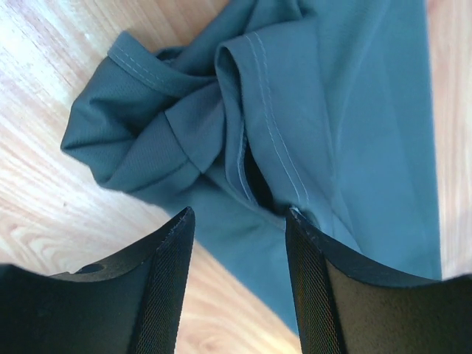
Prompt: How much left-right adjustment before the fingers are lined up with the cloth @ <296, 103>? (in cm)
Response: 3.0 centimetres to the right

